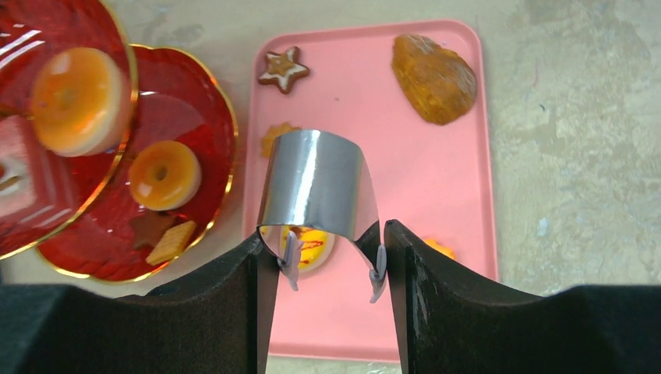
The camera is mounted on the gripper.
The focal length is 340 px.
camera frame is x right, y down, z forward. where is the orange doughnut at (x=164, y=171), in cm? (-16.1, -2.0, 31.3)
